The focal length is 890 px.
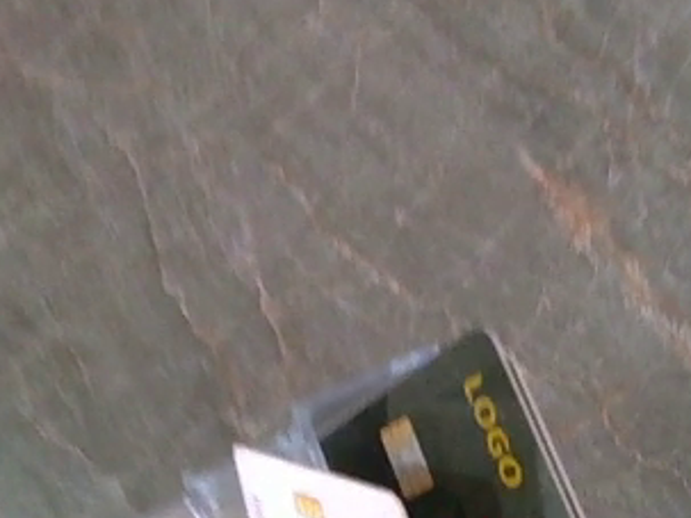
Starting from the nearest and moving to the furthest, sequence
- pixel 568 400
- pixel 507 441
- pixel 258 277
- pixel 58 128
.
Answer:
1. pixel 507 441
2. pixel 568 400
3. pixel 258 277
4. pixel 58 128

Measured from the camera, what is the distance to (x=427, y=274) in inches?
9.26

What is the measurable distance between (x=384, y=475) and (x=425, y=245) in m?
0.107

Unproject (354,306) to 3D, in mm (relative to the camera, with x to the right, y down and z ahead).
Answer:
(2, 13, 235)

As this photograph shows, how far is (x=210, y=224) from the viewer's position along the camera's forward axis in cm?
24.7

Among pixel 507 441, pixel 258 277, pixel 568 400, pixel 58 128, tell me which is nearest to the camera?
pixel 507 441

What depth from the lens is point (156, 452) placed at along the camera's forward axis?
22.9 centimetres

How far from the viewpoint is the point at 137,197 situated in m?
0.253

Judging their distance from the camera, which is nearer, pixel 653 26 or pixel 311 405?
pixel 311 405

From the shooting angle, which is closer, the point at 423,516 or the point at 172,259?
the point at 423,516

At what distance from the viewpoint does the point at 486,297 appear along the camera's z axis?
23.1cm

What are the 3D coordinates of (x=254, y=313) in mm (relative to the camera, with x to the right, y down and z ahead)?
(-24, 15, 238)

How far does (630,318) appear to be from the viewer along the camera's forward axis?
0.739ft

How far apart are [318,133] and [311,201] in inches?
0.80

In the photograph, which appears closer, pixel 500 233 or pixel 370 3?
pixel 500 233

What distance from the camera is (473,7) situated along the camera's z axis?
0.258 meters

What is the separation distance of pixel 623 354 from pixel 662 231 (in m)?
0.034

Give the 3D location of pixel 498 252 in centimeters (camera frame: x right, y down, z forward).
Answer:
(4.0, -0.1, 23.5)

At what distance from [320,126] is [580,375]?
9.8 centimetres

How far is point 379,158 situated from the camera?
24.7 centimetres

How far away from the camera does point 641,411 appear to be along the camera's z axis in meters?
0.218

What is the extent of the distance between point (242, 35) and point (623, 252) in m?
0.124

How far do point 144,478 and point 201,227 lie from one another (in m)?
0.070
